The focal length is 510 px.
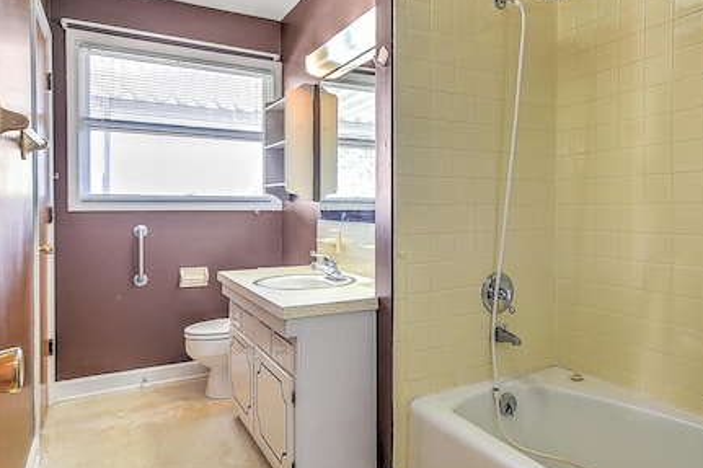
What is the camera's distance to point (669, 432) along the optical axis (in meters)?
1.64

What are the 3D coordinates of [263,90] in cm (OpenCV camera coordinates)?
(-61, -103, 366)

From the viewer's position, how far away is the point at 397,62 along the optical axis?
187 centimetres

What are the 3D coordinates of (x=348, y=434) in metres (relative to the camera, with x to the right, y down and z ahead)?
(0.00, 0.77, 2.01)

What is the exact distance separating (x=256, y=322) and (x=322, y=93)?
1278mm

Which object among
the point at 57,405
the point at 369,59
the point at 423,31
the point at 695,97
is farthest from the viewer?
the point at 57,405

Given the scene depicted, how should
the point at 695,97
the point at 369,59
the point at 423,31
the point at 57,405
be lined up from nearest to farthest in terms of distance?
the point at 695,97 < the point at 423,31 < the point at 369,59 < the point at 57,405

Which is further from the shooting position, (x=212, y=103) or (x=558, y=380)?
(x=212, y=103)

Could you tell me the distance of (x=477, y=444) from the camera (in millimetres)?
1574

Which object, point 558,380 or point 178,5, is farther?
point 178,5

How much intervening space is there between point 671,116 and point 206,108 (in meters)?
2.84

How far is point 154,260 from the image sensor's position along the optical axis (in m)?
3.44

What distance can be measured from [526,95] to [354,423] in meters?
1.52

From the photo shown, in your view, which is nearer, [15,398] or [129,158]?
[15,398]

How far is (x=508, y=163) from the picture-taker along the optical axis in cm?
206

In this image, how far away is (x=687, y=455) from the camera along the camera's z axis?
62.6 inches

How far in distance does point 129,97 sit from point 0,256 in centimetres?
190

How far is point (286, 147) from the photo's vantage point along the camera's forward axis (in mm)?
3132

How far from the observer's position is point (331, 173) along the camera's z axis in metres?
2.80

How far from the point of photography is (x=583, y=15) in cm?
203

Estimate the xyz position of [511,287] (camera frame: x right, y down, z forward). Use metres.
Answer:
(0.69, 0.23, 2.10)

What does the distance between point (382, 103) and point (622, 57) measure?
0.97 m

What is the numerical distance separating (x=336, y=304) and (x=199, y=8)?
252 centimetres
